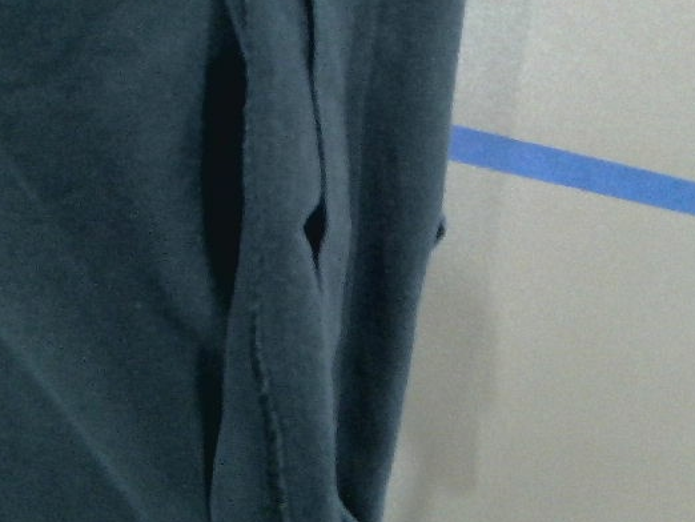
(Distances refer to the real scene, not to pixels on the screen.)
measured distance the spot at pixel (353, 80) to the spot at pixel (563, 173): 2.8 inches
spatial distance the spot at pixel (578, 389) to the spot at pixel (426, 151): 3.4 inches
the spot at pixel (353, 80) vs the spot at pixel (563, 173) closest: the spot at pixel (353, 80)
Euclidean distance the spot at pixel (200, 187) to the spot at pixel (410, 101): 2.3 inches
